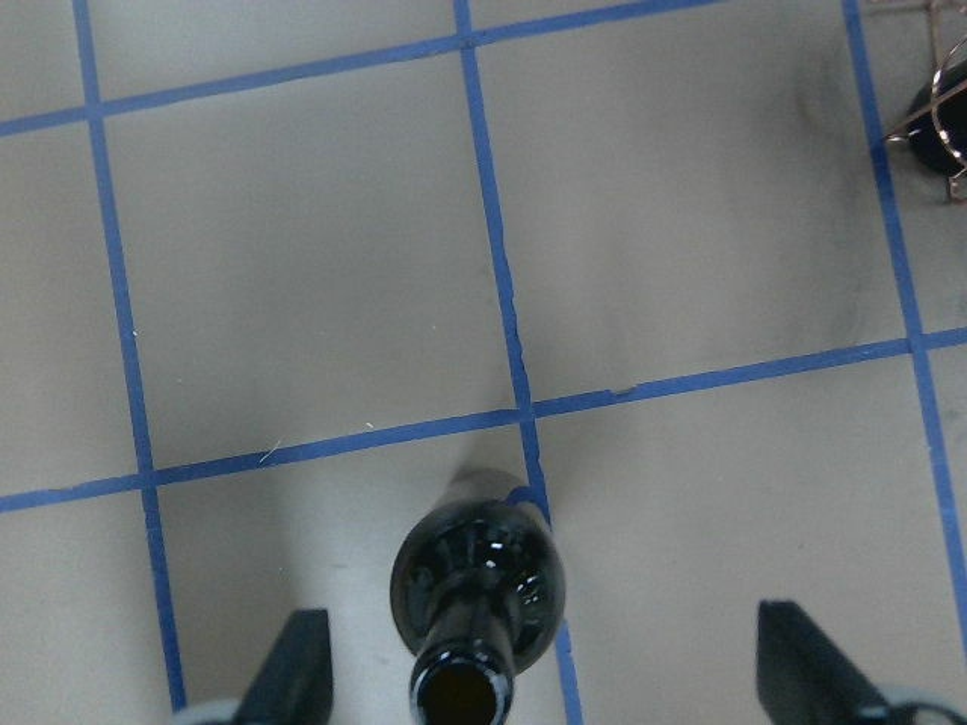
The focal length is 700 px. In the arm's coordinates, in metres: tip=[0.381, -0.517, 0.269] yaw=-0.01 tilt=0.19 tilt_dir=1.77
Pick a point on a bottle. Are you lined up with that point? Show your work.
Bottle: pixel (478, 574)
Where the gripper would land: (531, 538)
Offset right in the image ≈ -0.021 m
Offset up in the image ≈ -0.011 m
Image right, in the arm's axes = (cos(yaw), sin(yaw)) = (cos(-0.01), sin(-0.01)) = (1.000, -0.010)
Image up, in the arm's axes = (-sin(yaw), cos(yaw)) = (0.010, 1.000)
Move = offset right × image right + offset up × image up = -0.021 × (1.000, -0.010) + (-0.011) × (0.010, 1.000) = (-0.021, -0.011) m
Target = tip + move = (0.381, -0.517) + (-0.021, -0.011) = (0.360, -0.528) m
Length of the move = √((-0.021)² + (-0.011)²) = 0.024 m
Lined up (within 0.02 m)? 0.024 ≥ 0.02, so no
